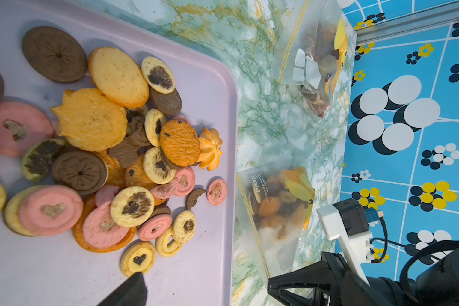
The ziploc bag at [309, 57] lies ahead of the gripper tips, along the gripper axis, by 332 mm.
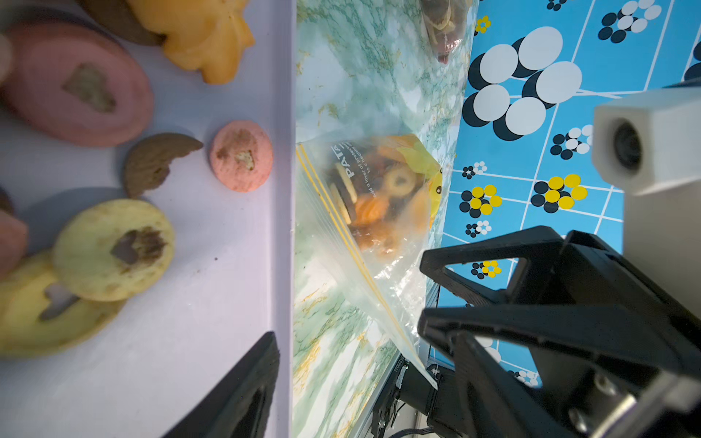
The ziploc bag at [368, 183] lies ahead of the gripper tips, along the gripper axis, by 126 mm.
